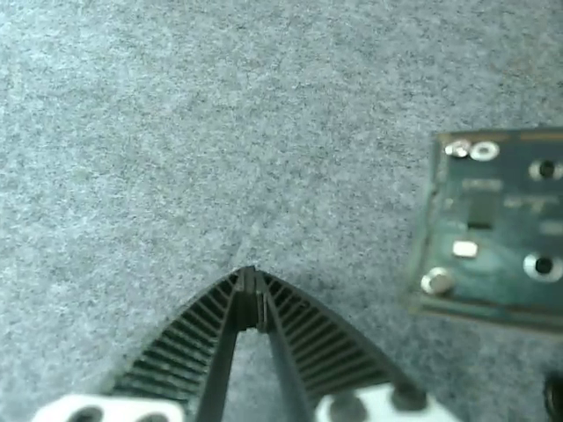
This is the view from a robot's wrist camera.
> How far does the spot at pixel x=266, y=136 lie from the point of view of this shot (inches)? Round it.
It's about 8 inches away.
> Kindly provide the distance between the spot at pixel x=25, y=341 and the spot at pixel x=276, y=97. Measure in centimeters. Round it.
Roughly 16 centimeters.
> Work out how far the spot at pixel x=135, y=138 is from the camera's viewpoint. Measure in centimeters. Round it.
The spot at pixel x=135, y=138 sits about 20 centimeters away.
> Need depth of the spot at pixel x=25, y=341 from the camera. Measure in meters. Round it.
About 0.15 meters from the camera.
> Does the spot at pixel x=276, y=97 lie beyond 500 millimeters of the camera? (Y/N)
N
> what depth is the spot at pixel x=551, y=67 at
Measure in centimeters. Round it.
That's 23 centimeters.
